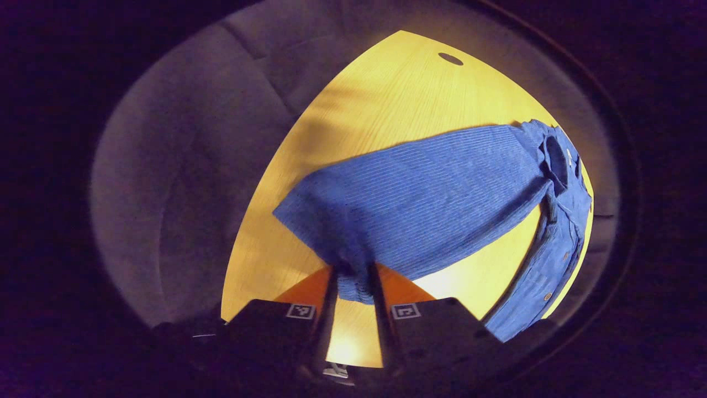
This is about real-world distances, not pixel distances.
point (307, 302) distance from point (447, 214) - 165 mm
Distance (point (483, 299), point (447, 136)) - 269 mm
which farther point (396, 310) or point (447, 136) - point (447, 136)
camera-to-point (221, 132) distance - 295 mm
depth to point (483, 299) - 169 mm
distance from camera to point (307, 302) - 87 mm
